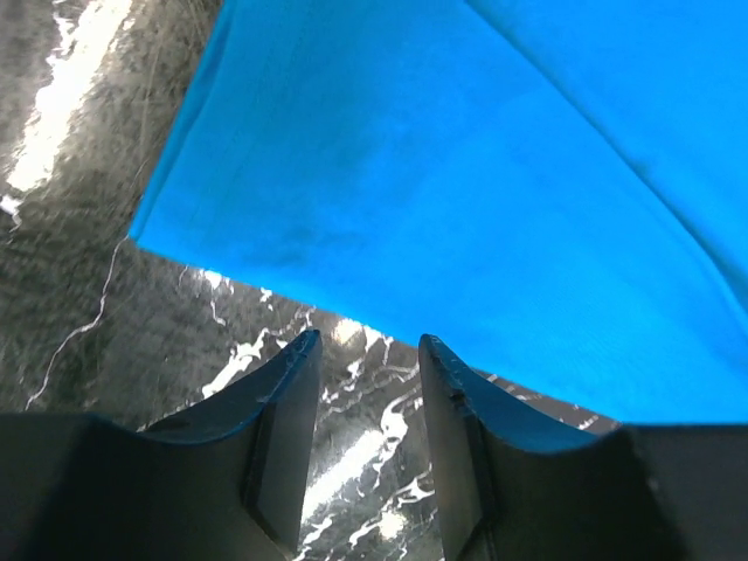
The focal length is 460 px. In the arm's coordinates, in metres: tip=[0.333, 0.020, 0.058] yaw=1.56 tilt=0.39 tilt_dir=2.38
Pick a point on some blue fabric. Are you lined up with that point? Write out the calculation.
Blue fabric: at (510, 180)
Spot straight below the gripper: (340, 269)
Error right in the picture ~ 0.071 m
Error up in the picture ~ 0.034 m
Picture right, in the arm's axes = (cos(yaw), sin(yaw)) = (cos(1.56), sin(1.56)) = (0.011, 1.000)
Picture up, in the arm's axes = (-sin(yaw), cos(yaw)) = (-1.000, 0.011)
Move = error right * picture right + error up * picture up = 0.071 * (0.011, 1.000) + 0.034 * (-1.000, 0.011) = (-0.033, 0.071) m
Target = tip + move = (0.333, 0.020) + (-0.033, 0.071) = (0.300, 0.091) m
Distance to move = sqrt((-0.033)**2 + 0.071**2) = 0.078 m
Lined up (within 0.02 m)? 0.078 >= 0.02, so no
